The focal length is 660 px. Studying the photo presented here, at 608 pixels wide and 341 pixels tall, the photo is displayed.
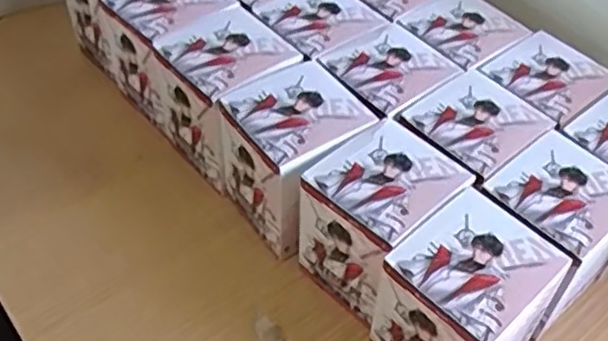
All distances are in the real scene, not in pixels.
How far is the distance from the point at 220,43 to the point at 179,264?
0.572 ft

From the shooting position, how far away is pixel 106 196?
56.2cm

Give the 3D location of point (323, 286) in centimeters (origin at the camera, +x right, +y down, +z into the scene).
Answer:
(1.5, 8.9, 50.7)

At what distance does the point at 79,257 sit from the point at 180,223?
7.9 centimetres

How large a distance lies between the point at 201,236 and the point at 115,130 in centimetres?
15.4

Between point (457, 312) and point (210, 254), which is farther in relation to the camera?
point (210, 254)

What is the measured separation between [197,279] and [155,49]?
18.1 cm

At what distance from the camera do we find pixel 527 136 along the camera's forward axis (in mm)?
464

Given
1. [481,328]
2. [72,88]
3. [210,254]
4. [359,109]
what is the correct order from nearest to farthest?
[481,328] < [359,109] < [210,254] < [72,88]

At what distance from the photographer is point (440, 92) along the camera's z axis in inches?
19.27

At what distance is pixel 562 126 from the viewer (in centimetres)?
47.5

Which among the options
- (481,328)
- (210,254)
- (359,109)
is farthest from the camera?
(210,254)

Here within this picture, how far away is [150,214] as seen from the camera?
1.795 ft

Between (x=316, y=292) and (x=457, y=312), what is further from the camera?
(x=316, y=292)

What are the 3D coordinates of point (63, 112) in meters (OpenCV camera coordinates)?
(-0.222, -0.054, 0.634)

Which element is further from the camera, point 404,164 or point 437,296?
point 404,164

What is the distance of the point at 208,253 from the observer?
527mm

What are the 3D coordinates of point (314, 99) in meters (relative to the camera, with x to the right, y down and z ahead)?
(0.008, -0.051, 0.480)

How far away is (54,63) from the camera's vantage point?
2.234 feet

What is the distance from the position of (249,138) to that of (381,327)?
15.8 cm

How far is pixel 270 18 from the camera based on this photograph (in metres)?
0.549

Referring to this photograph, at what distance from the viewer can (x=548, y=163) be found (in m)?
0.445

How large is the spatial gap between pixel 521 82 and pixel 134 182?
33.4cm
